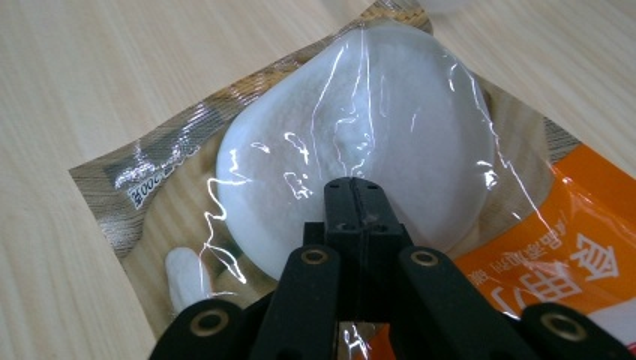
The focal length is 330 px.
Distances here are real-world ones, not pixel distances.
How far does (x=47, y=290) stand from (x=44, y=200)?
3.6cm

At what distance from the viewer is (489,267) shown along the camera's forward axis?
10.3 cm

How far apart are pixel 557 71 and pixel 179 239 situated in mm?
169

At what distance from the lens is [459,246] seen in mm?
107

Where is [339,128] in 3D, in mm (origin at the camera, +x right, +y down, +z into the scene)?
(8, -18, 117)

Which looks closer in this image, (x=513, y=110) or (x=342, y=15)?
(x=513, y=110)

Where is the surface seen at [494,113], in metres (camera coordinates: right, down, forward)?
(0.067, -0.025, 0.123)

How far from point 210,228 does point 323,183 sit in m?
0.04

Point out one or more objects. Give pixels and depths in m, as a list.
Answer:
- orange label (578,248): 0.099 m

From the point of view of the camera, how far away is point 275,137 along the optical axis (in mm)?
113

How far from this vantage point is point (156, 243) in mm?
103

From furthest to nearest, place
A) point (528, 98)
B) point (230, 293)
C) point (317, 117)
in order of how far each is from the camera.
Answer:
point (528, 98), point (317, 117), point (230, 293)

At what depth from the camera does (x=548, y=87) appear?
14.1 cm

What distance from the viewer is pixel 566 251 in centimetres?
10.0

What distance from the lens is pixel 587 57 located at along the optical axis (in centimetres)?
14.4

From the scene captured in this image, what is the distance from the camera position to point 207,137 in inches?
4.71

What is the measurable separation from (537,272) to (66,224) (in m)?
0.17

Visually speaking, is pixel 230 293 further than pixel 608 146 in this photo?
No
